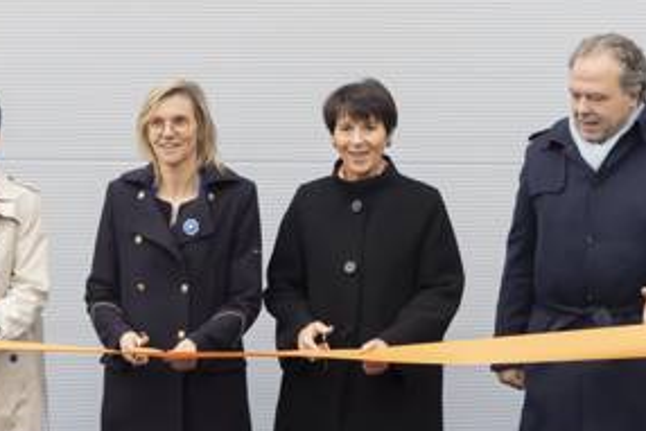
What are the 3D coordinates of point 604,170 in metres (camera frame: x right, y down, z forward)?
(0.81, -0.13, 4.73)

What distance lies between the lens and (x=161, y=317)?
184 inches

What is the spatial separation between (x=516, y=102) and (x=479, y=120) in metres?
0.16

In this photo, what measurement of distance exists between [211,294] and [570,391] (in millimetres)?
1083

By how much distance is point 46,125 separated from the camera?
22.2 ft

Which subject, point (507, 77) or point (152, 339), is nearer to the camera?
point (152, 339)

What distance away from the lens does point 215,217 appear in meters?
4.74

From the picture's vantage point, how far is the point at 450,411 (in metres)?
6.76

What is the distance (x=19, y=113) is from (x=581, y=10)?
2360 mm

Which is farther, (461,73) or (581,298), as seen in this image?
(461,73)

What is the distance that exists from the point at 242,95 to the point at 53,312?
1.22 metres

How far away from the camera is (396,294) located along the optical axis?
464 cm

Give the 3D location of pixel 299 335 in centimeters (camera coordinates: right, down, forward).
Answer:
(-7, 34, 460)

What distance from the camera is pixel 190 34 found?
22.0 feet

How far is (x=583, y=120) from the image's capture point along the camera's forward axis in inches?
185

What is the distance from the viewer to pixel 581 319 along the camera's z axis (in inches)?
187

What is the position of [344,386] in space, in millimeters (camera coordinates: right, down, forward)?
(61, 492, 4642)

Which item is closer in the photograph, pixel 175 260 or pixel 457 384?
pixel 175 260

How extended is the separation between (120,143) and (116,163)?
0.29 ft

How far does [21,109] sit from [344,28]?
1.40 metres

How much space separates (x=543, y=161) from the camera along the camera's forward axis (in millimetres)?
4857
